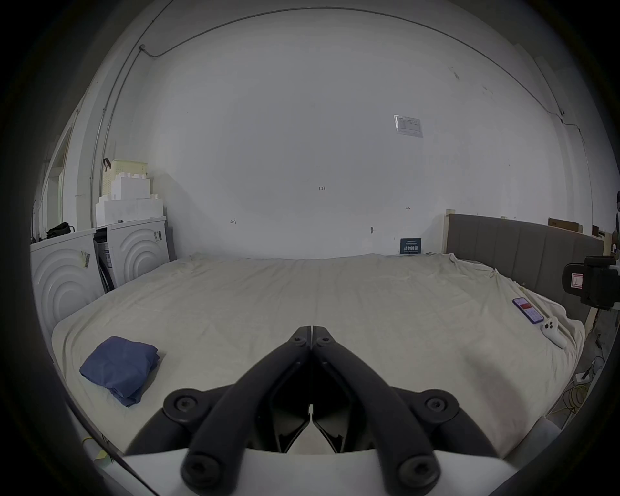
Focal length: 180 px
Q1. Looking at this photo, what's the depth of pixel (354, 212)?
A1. 118.8 cm

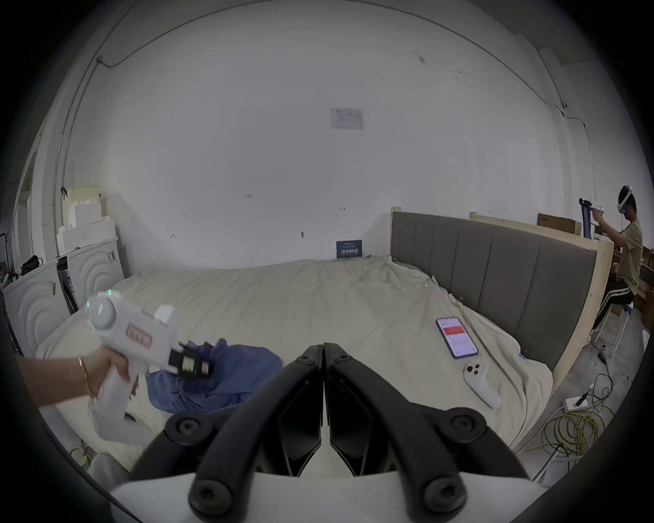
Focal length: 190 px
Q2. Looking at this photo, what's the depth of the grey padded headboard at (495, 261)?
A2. 41.4 cm

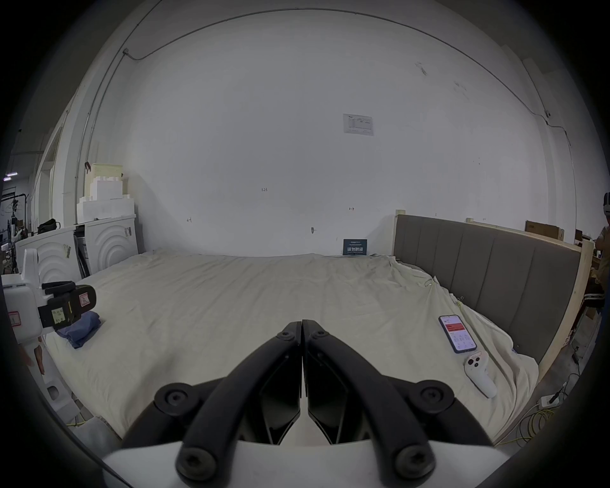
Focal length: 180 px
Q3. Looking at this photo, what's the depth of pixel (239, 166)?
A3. 116.8 cm

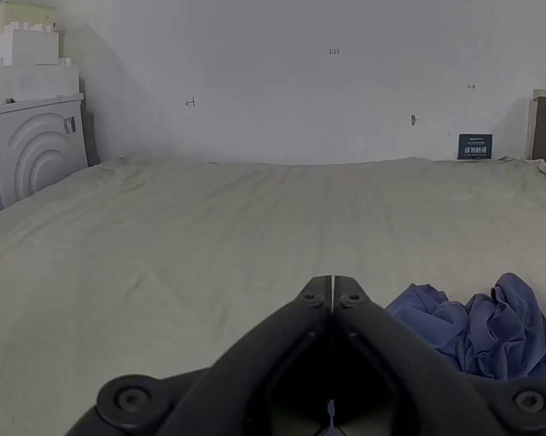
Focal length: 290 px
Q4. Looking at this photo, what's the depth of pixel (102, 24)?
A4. 113.8 cm

